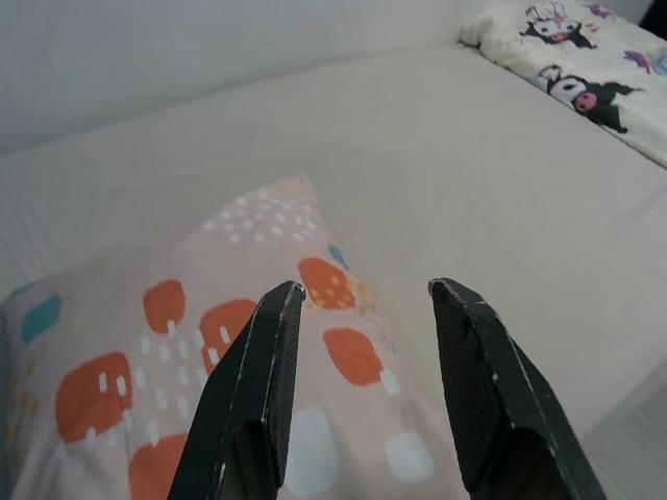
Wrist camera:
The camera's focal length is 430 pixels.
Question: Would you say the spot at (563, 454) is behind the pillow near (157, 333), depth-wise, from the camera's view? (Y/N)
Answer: N

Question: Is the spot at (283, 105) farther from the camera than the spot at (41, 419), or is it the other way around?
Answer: In terms of distance to the camera, between the spot at (283, 105) and the spot at (41, 419) the larger belongs to the spot at (283, 105).

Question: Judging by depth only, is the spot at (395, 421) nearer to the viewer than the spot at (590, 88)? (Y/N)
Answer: Y

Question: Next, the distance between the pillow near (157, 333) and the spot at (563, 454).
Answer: The 3D distance between the pillow near (157, 333) and the spot at (563, 454) comes to 34.1 cm.

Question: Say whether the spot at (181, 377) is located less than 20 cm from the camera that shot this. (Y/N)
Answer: N

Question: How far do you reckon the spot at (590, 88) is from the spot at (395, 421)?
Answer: As the crow flies, the spot at (590, 88) to the spot at (395, 421) is 91.9 cm.

